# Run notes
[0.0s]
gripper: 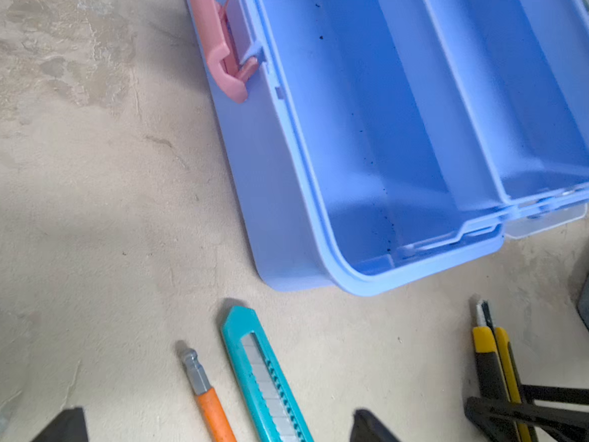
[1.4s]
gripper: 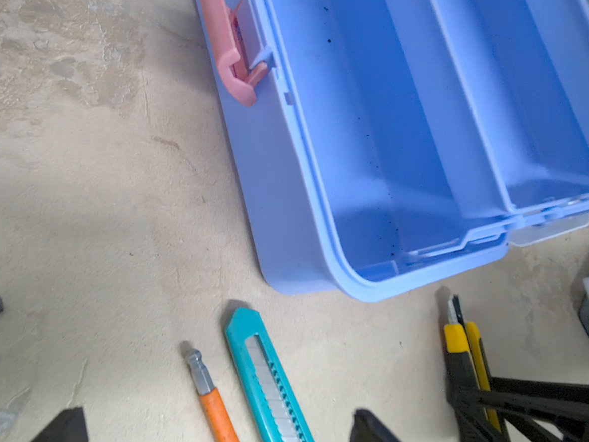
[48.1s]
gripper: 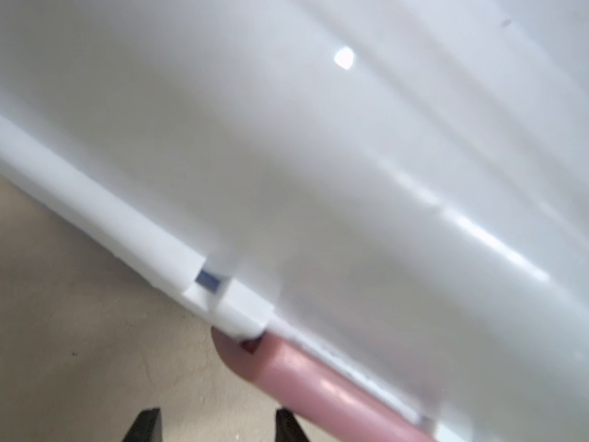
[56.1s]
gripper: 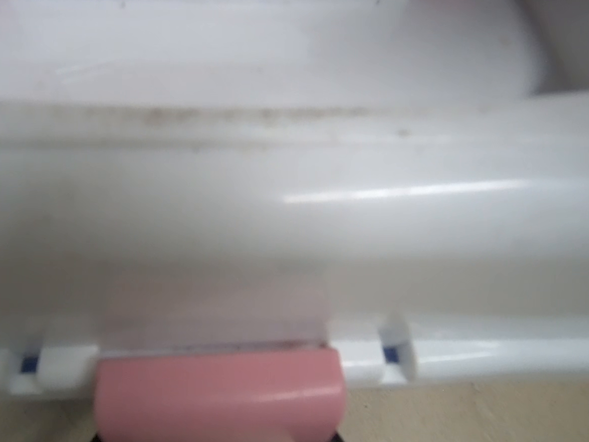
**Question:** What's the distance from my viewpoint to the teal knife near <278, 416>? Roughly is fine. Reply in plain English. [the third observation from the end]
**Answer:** The teal knife near <278, 416> has a depth from the camera of 7 in.

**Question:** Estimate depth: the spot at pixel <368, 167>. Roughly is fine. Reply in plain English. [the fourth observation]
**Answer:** The estimated depth of the spot at pixel <368, 167> from the camera is 2 in.

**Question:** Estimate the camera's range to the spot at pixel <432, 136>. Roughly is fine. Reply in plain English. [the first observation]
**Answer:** Measured from the camera, the spot at pixel <432, 136> is 9 in away.

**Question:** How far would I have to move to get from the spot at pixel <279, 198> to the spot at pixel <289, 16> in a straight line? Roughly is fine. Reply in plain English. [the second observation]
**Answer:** The Euclidean distance from the spot at pixel <279, 198> to the spot at pixel <289, 16> measures 7 in.

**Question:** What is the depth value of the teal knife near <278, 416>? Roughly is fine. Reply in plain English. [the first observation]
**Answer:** The estimated depth of the teal knife near <278, 416> from the camera is 7 in.

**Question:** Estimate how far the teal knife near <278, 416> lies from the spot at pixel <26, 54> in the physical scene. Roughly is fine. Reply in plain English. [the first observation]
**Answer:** distance from the spot at pixel <26, 54> to the teal knife near <278, 416> is roughly 9 in

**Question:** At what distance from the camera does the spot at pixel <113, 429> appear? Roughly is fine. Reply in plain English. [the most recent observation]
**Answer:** The distance between the lens and the spot at pixel <113, 429> is 2 in.

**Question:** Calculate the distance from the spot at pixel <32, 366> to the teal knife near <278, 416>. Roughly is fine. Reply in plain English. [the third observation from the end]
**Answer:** Straight-line distance, the spot at pixel <32, 366> to the teal knife near <278, 416>: 5 in.

